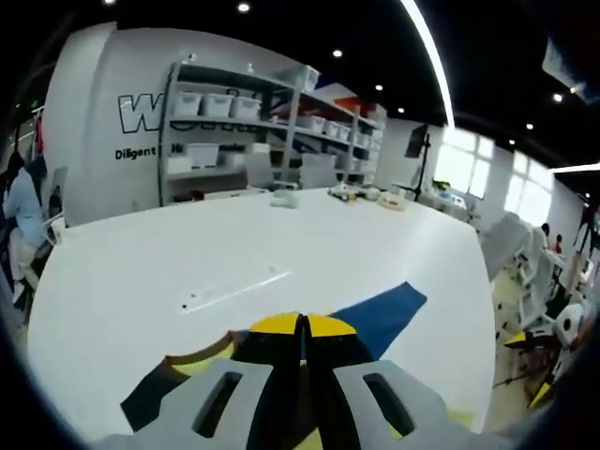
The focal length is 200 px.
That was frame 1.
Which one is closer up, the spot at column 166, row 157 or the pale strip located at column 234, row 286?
the pale strip located at column 234, row 286

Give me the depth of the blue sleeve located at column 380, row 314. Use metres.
0.363 m

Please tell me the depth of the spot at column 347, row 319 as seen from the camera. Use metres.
0.346 m

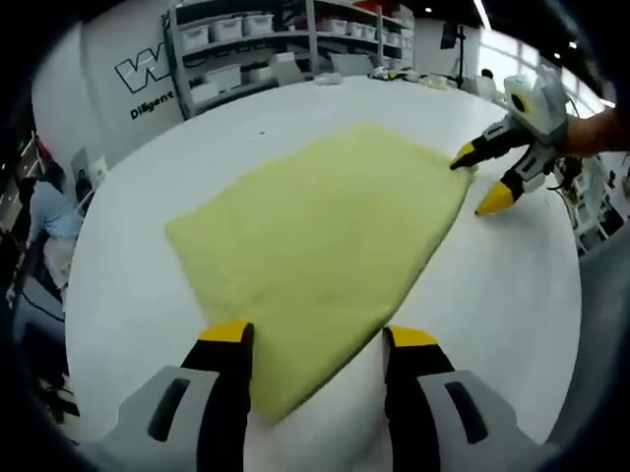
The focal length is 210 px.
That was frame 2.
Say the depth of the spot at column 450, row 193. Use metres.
0.202 m

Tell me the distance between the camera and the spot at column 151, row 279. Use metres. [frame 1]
0.336 m

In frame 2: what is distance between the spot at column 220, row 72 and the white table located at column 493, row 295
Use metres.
2.393 m

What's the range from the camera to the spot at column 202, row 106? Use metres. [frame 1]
1.573 m

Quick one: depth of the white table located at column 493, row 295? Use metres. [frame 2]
0.121 m

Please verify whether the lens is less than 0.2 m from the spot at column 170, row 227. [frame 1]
no

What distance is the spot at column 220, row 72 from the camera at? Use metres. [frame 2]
1.422 m

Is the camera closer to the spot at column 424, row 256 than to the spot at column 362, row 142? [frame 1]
yes

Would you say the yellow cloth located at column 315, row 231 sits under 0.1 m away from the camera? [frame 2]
no

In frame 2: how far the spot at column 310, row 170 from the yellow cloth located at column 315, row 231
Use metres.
0.100 m

